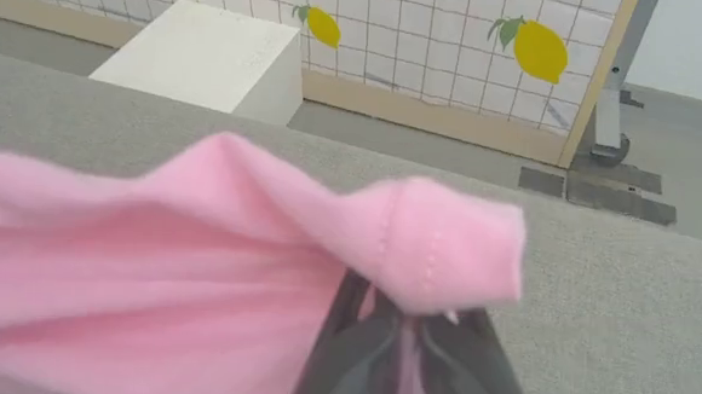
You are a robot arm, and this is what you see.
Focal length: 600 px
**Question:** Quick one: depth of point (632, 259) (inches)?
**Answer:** 15.2 in

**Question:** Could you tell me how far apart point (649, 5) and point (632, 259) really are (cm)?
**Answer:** 61.8 cm

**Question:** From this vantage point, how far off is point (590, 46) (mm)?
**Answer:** 794 mm

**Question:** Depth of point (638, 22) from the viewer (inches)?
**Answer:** 34.3 in

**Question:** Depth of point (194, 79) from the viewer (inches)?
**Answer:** 33.6 in

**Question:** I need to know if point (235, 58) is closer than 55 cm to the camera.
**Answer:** No

